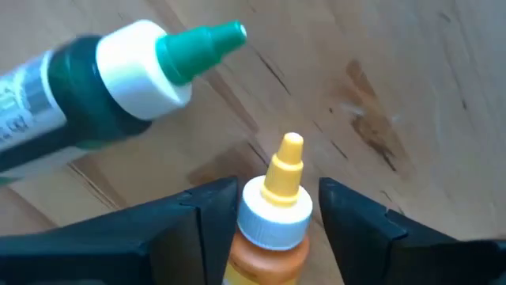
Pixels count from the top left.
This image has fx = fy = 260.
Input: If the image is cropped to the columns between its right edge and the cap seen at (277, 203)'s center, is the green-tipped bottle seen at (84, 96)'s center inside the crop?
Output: no
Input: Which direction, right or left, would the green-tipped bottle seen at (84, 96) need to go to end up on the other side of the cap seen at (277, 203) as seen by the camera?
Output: right
